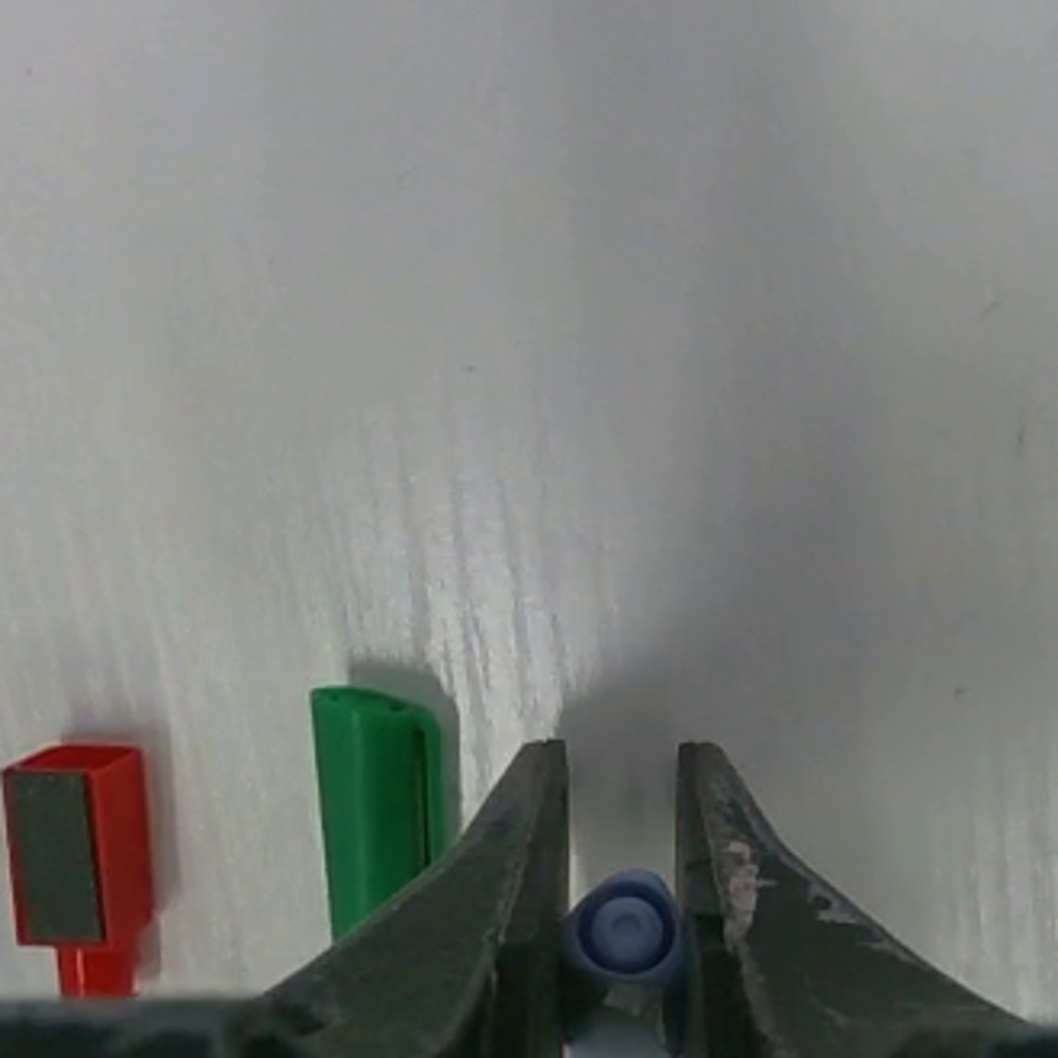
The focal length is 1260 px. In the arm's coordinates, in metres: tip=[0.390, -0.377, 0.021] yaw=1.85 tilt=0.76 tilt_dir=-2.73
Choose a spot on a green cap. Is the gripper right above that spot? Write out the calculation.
Green cap: at (377, 741)
Where the gripper would land: (625, 766)
Gap right in the picture ≈ -0.028 m
Gap up in the picture ≈ 0.005 m
Picture right, in the arm's axes = (cos(yaw), sin(yaw)) = (cos(1.85), sin(1.85)) = (-0.276, 0.961)
Picture up, in the arm's axes = (-sin(yaw), cos(yaw)) = (-0.961, -0.276)
Move = gap right × picture right + gap up × picture up = -0.028 × (-0.276, 0.961) + 0.005 × (-0.961, -0.276) = (0.003, -0.028) m
Goal = tip + move = (0.390, -0.377) + (0.003, -0.028) = (0.393, -0.405) m
Length of the move = √(0.003² + (-0.028)²) = 0.028 m
Lined up (within 0.02 m)? 0.028 ≥ 0.02, so no
